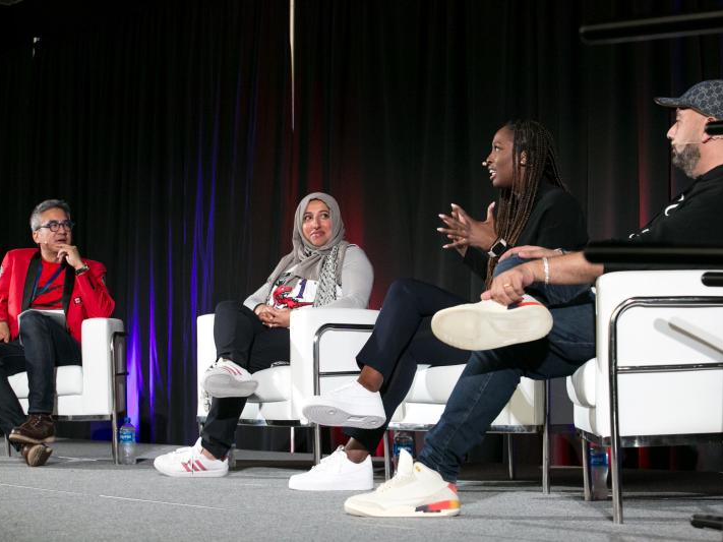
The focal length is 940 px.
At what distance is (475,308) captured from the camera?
2018 millimetres

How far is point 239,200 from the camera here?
18.1ft

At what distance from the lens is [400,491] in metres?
2.16

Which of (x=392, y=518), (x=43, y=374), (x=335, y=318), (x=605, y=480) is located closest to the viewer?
(x=392, y=518)

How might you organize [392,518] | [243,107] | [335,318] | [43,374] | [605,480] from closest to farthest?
1. [392,518]
2. [605,480]
3. [335,318]
4. [43,374]
5. [243,107]

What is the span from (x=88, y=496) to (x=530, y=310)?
1429mm

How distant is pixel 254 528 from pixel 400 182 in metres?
2.87

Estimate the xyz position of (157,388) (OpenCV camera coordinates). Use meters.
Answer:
(-1.26, 0.73, 5.82)

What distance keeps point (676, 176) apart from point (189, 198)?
10.1 ft

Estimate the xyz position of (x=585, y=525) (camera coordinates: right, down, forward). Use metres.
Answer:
(0.49, 0.56, 2.08)

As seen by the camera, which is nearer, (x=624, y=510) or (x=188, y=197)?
(x=624, y=510)

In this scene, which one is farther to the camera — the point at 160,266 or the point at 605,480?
the point at 160,266

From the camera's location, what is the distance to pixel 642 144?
3.87 meters

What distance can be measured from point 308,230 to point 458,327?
192 cm

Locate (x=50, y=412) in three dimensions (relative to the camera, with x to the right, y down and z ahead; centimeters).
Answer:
(-128, 58, 389)

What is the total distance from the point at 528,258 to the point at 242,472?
1.74 m

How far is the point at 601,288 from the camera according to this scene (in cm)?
211

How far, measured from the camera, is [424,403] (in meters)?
2.99

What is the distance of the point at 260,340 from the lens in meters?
3.50

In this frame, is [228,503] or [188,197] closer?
[228,503]

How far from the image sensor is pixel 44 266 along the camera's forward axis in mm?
4493

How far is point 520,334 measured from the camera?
6.72 ft

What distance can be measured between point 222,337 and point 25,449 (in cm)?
108
